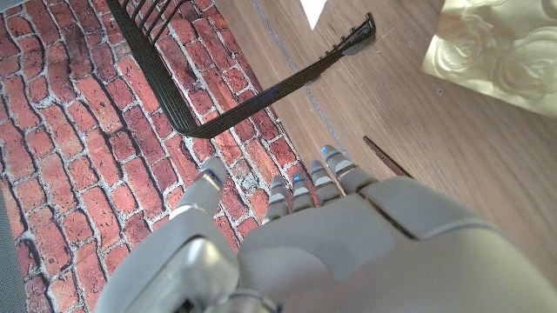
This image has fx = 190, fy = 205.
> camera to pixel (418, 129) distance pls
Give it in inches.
7.8 inches
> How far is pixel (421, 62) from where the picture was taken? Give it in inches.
6.5 inches
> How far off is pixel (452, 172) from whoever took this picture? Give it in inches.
7.4 inches
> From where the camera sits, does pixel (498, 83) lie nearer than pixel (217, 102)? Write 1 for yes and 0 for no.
1
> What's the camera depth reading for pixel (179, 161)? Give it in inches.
23.8 inches
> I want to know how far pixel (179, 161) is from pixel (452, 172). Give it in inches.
24.7 inches
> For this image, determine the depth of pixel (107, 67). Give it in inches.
24.5 inches
